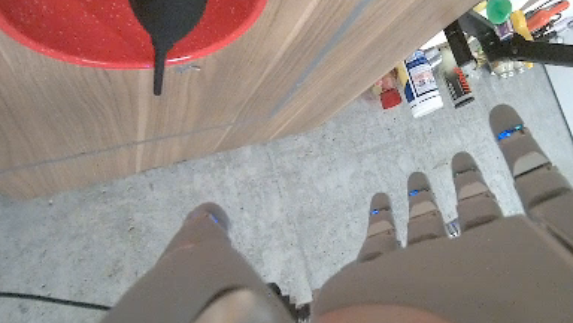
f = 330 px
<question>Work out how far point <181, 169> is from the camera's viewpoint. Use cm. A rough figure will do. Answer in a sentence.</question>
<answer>Point <181, 169> lies at roughly 91 cm from the camera.</answer>
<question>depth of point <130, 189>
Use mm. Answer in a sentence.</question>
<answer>In this image, the depth of point <130, 189> is roughly 860 mm.</answer>
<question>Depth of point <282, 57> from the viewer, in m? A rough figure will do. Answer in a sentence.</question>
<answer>Point <282, 57> has a depth from the camera of 0.50 m.</answer>
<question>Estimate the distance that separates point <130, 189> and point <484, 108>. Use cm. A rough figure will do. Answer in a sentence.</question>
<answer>The vector from point <130, 189> to point <484, 108> has a length of 151 cm.</answer>
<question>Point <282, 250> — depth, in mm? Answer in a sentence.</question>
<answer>From the lens, point <282, 250> is about 956 mm away.</answer>
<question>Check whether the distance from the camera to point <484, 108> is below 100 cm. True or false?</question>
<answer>False</answer>
